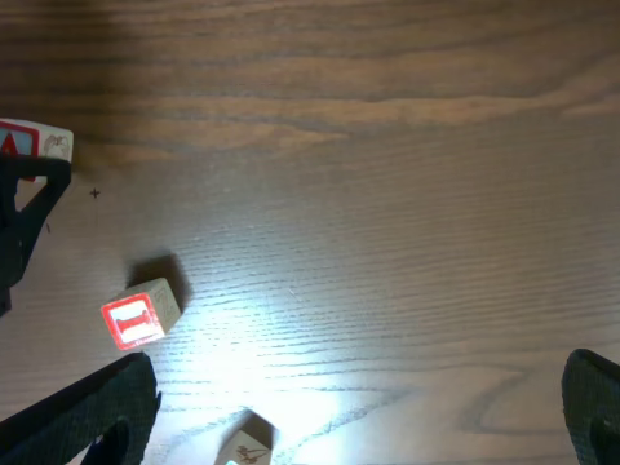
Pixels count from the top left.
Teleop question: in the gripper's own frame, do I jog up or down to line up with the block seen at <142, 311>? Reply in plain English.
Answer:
Move the gripper down.
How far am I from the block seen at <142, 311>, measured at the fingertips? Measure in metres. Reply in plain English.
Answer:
Something like 0.196 m.
